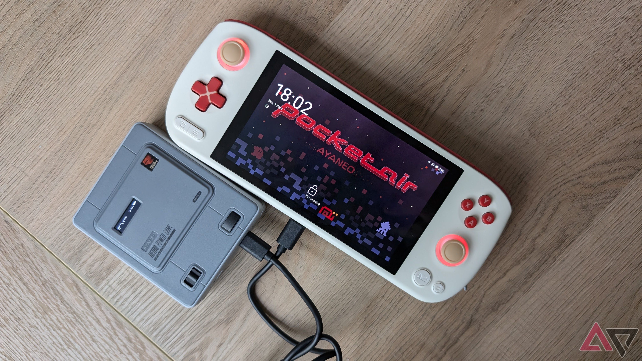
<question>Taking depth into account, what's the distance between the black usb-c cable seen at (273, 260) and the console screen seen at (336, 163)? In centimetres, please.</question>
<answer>I'd say 7 cm.</answer>
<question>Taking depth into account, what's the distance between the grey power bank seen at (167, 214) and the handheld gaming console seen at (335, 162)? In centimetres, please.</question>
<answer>I'd say 11 cm.</answer>
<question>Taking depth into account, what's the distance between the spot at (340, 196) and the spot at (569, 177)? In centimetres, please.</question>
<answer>I'd say 15 cm.</answer>
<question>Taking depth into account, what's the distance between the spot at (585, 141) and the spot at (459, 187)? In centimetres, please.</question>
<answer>I'd say 9 cm.</answer>
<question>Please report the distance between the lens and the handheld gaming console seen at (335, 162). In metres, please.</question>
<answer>Around 0.28 m.</answer>
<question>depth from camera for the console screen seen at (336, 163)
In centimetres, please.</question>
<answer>Maybe 28 cm.</answer>
